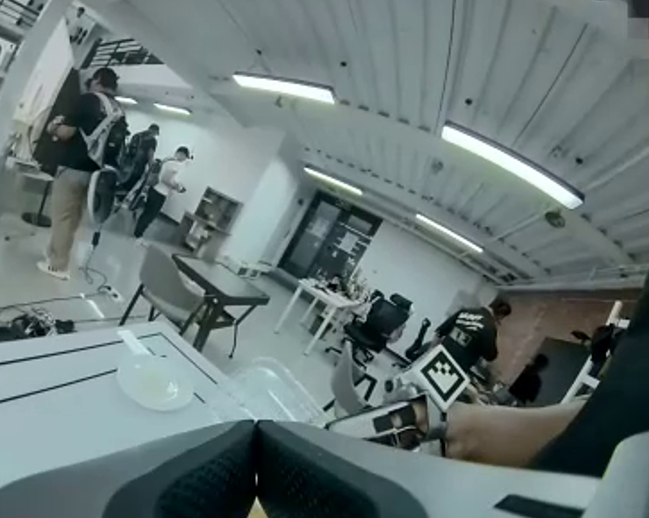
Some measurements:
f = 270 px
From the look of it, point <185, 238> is 16.1 ft from the camera.
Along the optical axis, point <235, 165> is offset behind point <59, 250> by 10.9 ft.
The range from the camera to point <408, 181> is 15.7 ft.
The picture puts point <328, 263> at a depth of 17.9 ft.
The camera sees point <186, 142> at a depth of 16.8 ft.
